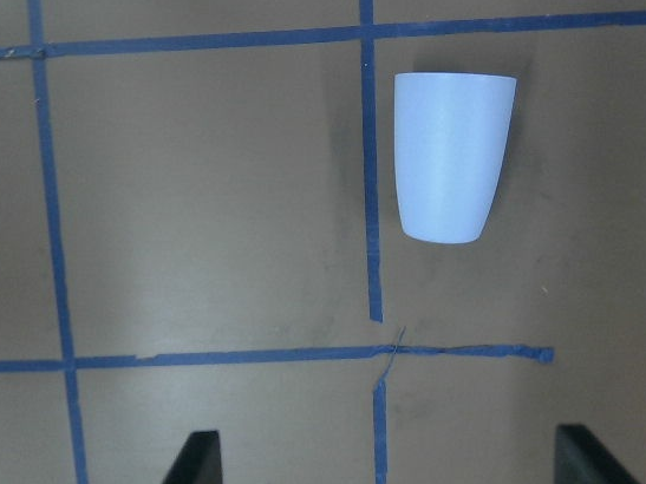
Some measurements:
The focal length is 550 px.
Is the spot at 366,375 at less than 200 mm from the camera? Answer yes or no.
No.

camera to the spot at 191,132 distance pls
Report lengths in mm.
About 418 mm.

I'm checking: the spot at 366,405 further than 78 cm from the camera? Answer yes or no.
No.

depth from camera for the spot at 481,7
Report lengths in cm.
About 39.7 cm.

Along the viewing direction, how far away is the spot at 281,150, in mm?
About 416 mm.

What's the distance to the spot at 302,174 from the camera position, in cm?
About 41.7 cm.

